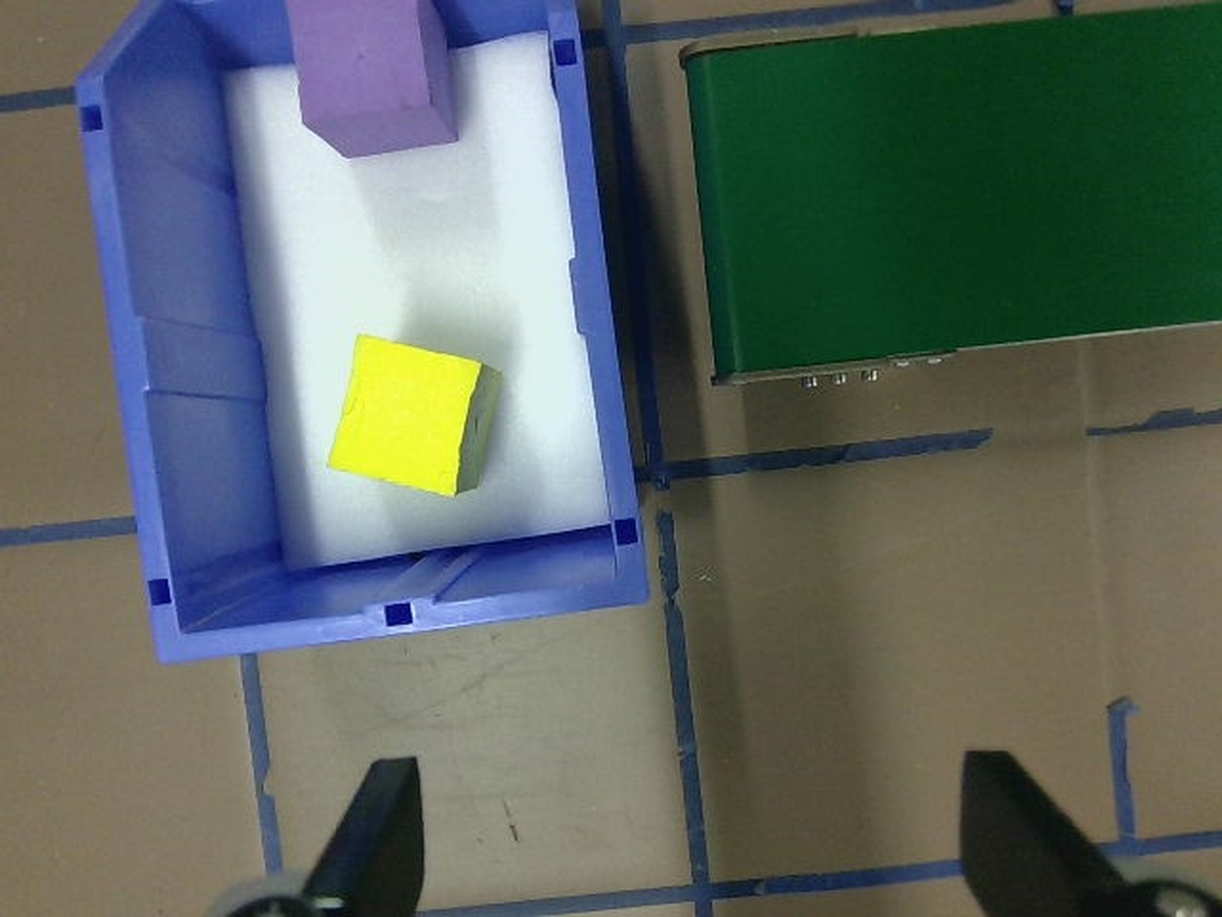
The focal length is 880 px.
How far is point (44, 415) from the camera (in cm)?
49.5
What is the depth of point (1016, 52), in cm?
40.7
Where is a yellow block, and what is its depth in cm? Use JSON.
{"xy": [411, 413], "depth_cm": 40.0}
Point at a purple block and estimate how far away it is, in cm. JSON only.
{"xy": [367, 79], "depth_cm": 39.7}
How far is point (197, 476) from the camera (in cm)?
38.9
